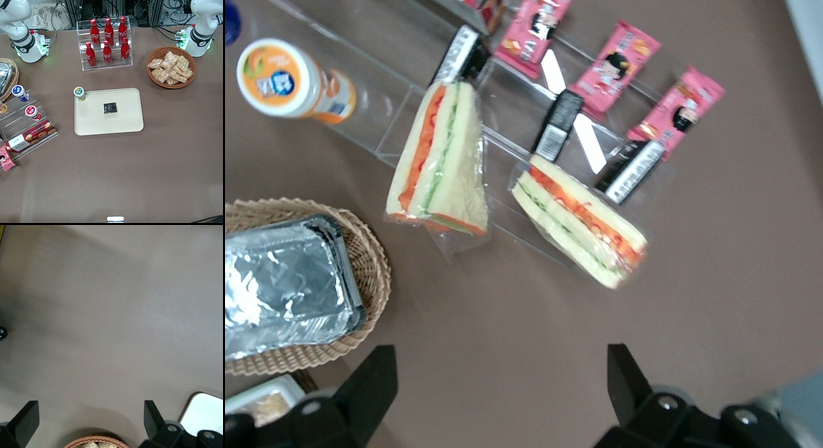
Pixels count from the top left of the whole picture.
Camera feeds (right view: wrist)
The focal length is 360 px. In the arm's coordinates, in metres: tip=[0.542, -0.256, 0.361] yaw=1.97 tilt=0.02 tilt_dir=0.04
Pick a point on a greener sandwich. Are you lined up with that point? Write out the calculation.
Greener sandwich: at (443, 159)
Where the gripper would land: (524, 225)
Offset right in the picture ≈ -0.058 m
Offset up in the picture ≈ 0.087 m
Picture right, in the arm's axes = (cos(yaw), sin(yaw)) = (cos(1.97), sin(1.97)) = (-0.389, 0.921)
Picture up, in the arm's axes = (-sin(yaw), cos(yaw)) = (-0.921, -0.389)
Move = offset right · picture right + offset up · picture up = -0.058 · (-0.389, 0.921) + 0.087 · (-0.921, -0.389) = (-0.058, -0.087) m
Target = tip + move = (0.542, -0.256) + (-0.058, -0.087) = (0.484, -0.343) m
Length of the move = √((-0.058)² + (-0.087)²) = 0.105 m
Lined up (within 0.02 m)? 0.105 ≥ 0.02, so no
